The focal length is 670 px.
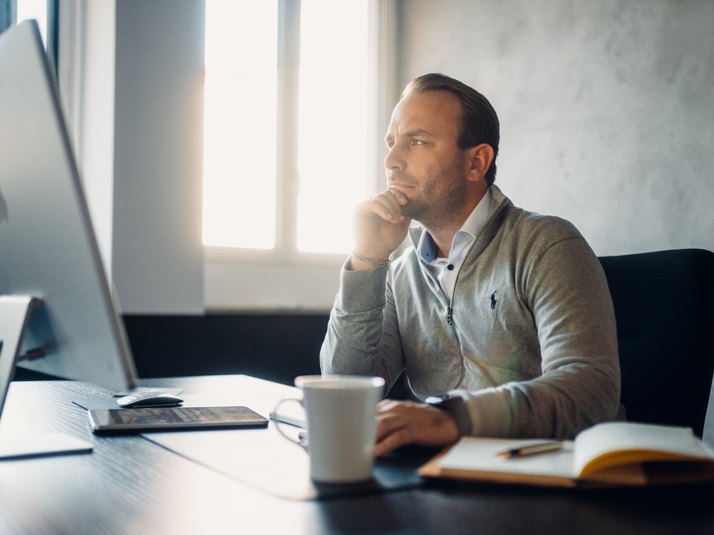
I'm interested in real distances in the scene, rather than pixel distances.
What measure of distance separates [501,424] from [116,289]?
199cm

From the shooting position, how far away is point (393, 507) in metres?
0.59

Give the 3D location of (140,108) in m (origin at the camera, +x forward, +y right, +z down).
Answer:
(2.57, -0.83, -0.61)

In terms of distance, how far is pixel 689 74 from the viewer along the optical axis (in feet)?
7.66

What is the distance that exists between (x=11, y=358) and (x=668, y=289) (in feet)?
3.81

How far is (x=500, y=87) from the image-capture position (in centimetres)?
311

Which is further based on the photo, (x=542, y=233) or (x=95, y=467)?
(x=542, y=233)

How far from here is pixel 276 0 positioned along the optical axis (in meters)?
3.36

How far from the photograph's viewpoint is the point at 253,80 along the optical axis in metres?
3.31

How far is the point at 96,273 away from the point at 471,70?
291 cm

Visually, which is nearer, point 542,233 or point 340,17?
point 542,233

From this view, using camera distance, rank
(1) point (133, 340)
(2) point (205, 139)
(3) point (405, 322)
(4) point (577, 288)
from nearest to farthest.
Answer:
(4) point (577, 288) → (3) point (405, 322) → (1) point (133, 340) → (2) point (205, 139)

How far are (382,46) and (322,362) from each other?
2603 millimetres

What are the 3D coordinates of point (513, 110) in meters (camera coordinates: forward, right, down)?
(3.04, 0.70, -0.70)

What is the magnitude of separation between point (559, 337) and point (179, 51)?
6.82 feet

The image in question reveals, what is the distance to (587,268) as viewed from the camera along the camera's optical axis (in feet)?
4.20

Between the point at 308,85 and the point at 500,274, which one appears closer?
the point at 500,274

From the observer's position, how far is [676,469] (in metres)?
0.68

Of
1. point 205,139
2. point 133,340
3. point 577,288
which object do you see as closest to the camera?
point 577,288

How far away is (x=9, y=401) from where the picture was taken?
1.24 m

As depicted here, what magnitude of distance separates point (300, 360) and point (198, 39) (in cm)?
139

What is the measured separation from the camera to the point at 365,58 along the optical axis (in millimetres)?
3731

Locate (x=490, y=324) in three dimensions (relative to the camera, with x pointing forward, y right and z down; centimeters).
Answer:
(142, 28, 12)
